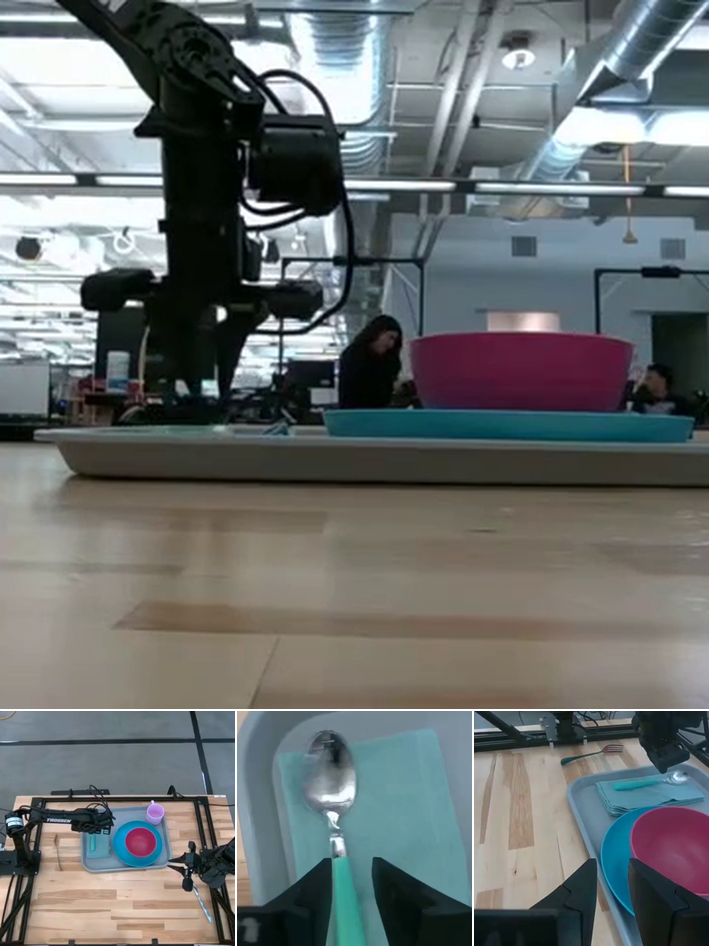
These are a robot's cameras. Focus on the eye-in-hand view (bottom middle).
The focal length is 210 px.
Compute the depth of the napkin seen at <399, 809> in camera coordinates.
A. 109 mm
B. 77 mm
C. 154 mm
C.
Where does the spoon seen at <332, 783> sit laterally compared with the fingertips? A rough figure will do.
12 mm left
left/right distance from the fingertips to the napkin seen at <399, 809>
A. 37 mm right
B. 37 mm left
A.
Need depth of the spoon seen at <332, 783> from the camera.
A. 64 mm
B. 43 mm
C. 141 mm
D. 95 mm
C.
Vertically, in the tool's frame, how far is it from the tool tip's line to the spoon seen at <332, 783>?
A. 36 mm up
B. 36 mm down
A.
